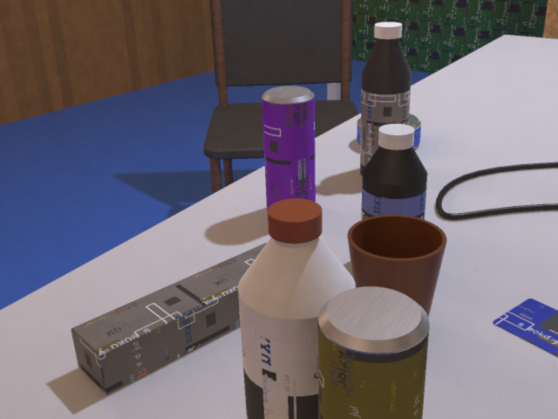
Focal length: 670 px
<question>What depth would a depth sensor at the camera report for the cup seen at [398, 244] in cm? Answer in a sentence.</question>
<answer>The photo places the cup seen at [398, 244] at a depth of 53.4cm.</answer>
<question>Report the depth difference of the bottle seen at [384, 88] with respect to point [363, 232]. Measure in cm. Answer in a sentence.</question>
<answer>The difference in camera distance, the bottle seen at [384, 88] minus point [363, 232], is 23.0cm.</answer>
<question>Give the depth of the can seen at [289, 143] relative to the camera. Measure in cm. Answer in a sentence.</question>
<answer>Relative to the camera, the can seen at [289, 143] sits at a depth of 67.1cm.</answer>
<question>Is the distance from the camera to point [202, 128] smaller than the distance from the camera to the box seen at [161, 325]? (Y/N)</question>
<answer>N.</answer>
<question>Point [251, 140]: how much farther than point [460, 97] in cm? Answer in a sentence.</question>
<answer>The range offset of point [251, 140] beyond point [460, 97] is 70.0cm.</answer>
